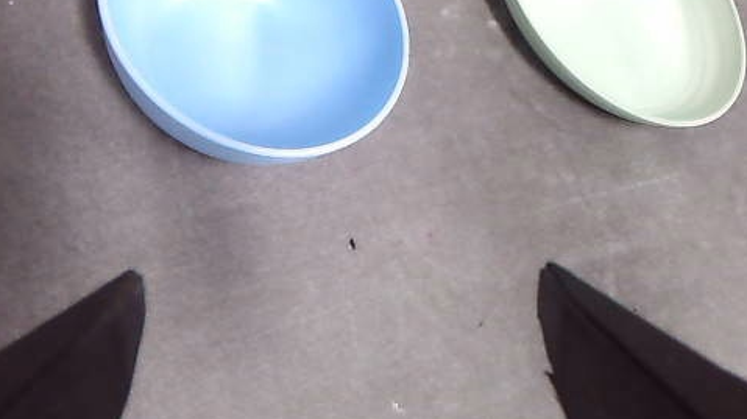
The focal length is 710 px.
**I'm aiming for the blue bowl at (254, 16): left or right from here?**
left

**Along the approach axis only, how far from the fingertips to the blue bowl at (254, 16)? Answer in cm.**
~25.0 cm

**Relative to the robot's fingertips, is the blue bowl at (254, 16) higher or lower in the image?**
higher

